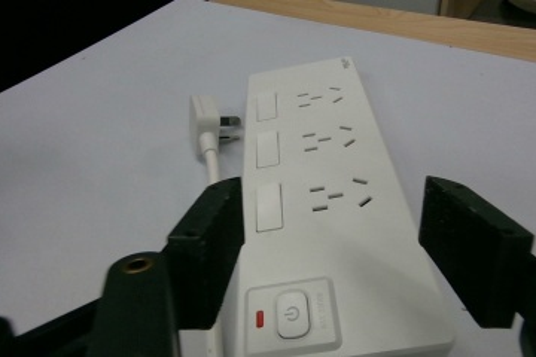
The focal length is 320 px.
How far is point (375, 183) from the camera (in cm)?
16.8
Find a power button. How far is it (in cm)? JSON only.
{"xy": [291, 316], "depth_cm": 13.1}
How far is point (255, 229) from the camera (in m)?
0.162
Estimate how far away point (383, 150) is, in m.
0.183
